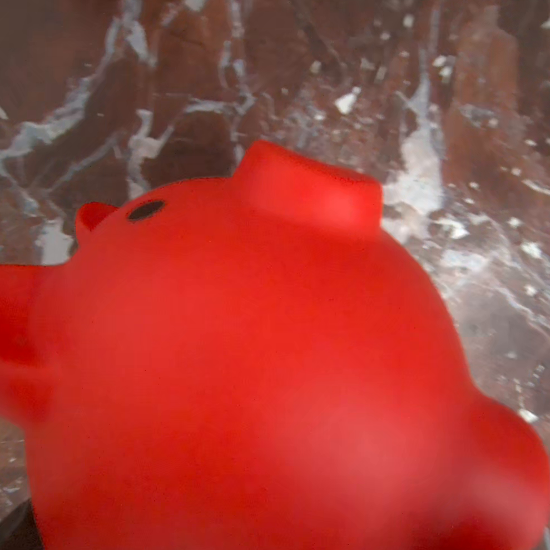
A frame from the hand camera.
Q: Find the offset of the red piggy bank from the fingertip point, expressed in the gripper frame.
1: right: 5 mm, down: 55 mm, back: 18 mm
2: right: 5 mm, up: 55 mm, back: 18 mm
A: 2: right: 5 mm, up: 55 mm, back: 18 mm
